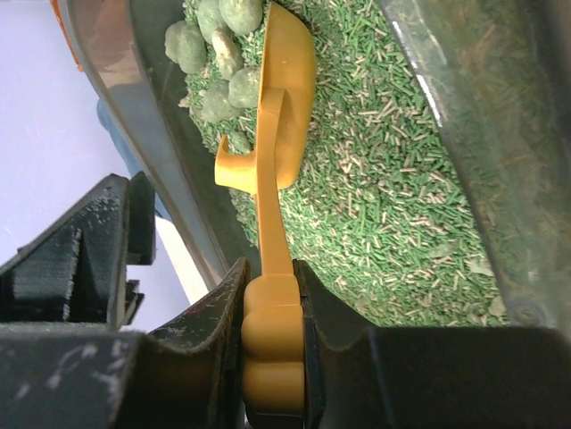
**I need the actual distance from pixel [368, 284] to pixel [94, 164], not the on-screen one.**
roughly 23.6 inches

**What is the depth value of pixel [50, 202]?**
roughly 23.6 inches

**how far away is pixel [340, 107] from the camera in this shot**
roughly 7.6 inches

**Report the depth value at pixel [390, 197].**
roughly 6.9 inches

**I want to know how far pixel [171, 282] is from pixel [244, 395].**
roughly 25.7 inches

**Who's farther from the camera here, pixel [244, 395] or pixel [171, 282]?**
pixel [171, 282]

